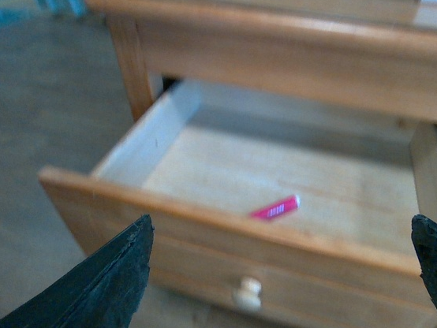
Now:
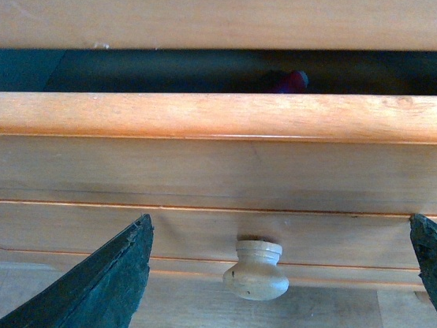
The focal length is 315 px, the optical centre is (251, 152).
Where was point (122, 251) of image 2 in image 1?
on the gripper
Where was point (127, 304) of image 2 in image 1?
on the gripper
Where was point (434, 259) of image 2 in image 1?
on the gripper
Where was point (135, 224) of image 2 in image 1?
on the gripper
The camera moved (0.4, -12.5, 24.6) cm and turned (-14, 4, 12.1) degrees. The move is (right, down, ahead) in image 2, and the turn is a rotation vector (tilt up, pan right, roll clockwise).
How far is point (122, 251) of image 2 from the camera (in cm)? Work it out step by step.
Match in image 1: it moves with the camera, so can't triangulate
Depth ≈ 7.9 cm
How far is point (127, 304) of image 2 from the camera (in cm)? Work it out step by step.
Match in image 1: it moves with the camera, so can't triangulate
Depth ≈ 8.3 cm
